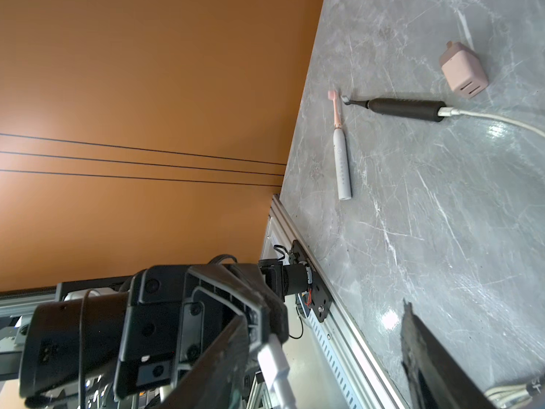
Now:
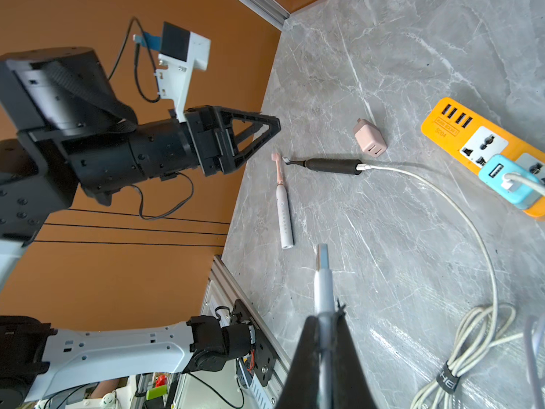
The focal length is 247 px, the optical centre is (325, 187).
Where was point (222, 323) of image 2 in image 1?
[283, 263]
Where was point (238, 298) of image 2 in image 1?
[295, 238]
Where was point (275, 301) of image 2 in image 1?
[331, 250]
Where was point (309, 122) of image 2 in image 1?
[375, 49]
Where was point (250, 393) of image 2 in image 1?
[308, 323]
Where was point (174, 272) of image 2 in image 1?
[239, 208]
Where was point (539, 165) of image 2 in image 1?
out of view
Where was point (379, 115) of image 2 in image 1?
[481, 35]
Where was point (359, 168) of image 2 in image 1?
[441, 113]
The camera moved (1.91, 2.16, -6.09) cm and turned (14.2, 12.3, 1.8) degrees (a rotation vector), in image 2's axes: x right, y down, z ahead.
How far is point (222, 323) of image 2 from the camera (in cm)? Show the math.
Match in image 1: (283, 263)
Lens distortion: small, but non-square pixels can throw off triangulation
Estimated depth ≈ 66.2 cm
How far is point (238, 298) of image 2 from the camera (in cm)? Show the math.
Match in image 1: (295, 238)
Lens distortion: small, but non-square pixels can throw off triangulation
Estimated depth ≈ 64.6 cm
